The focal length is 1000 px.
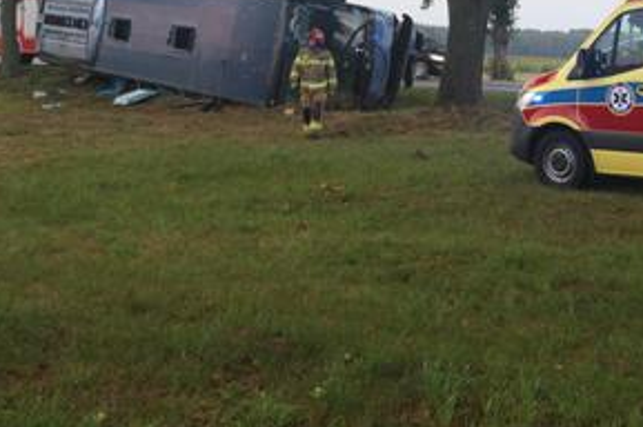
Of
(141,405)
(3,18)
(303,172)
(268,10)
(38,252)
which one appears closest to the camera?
(141,405)

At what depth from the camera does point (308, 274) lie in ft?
21.9

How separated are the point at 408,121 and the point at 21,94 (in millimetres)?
11578

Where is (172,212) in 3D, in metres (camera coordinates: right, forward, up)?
(-1.28, 8.97, 0.03)

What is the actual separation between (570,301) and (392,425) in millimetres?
2207

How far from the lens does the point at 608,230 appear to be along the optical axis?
8.27m

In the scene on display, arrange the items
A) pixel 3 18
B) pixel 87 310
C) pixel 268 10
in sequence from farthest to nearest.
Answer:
pixel 3 18
pixel 268 10
pixel 87 310

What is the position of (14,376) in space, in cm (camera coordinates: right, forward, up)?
(-134, 472, -71)

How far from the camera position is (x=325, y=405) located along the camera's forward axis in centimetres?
429

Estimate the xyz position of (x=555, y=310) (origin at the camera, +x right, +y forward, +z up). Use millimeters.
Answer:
(1369, 5806, -567)

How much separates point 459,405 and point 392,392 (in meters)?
0.31

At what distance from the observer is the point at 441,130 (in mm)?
16404

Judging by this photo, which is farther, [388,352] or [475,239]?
[475,239]

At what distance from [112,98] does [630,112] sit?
1558cm

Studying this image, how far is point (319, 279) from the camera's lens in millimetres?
6544

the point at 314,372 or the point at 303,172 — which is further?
the point at 303,172

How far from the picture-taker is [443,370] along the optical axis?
184 inches

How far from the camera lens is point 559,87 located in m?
10.5

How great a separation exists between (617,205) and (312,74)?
721cm

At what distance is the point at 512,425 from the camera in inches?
158

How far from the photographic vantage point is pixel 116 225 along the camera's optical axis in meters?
8.37

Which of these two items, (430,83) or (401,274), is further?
(430,83)

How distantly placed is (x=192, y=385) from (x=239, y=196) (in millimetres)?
5218
